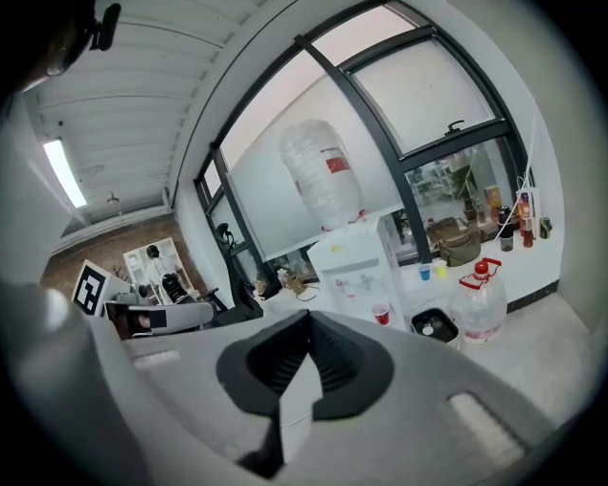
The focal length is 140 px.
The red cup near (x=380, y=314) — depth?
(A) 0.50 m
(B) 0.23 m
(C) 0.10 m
(A) 0.50 m
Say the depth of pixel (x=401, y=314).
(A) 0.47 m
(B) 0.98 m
(A) 0.47 m
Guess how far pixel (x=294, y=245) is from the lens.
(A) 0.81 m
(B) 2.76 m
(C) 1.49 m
(C) 1.49 m
